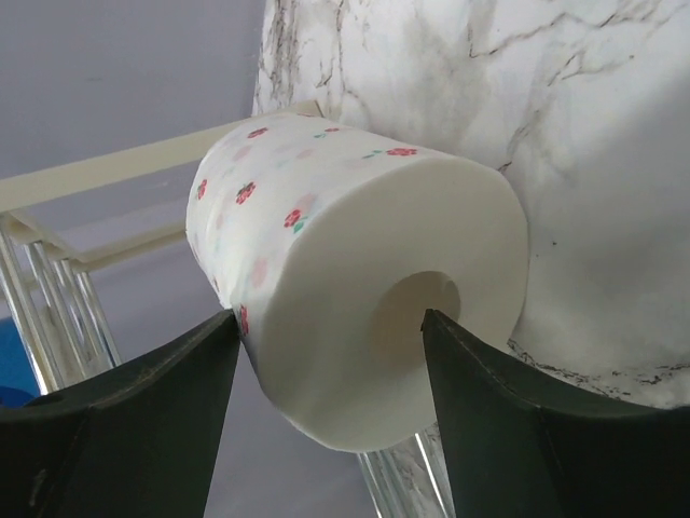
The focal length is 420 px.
Q1. Find how much deeper the surface at x=211, y=65 is than the surface at x=499, y=290 in this image. [millimetres] Leave out the unit.
A1. 169

Q2. I want to know how far the dotted roll at x=356, y=281 is from the camera. [millimetres] Leave out the unit.
A2. 125

Q3. When you look at this photo, can you tell me which of the two, the surface at x=580, y=266 or the surface at x=506, y=453, is positioned farther away from the camera that took it?
A3. surface at x=580, y=266

